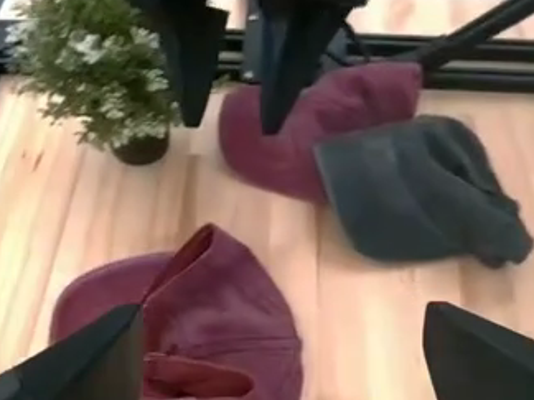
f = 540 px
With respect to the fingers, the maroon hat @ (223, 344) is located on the left.
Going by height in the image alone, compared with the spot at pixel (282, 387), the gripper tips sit higher.
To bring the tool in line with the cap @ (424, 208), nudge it right.
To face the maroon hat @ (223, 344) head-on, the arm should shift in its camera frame down.
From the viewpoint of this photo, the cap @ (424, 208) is 49.8 cm away.
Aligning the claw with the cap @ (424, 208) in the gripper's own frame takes 16.1 cm right and 8.9 cm down.
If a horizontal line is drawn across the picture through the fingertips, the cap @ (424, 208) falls above it.
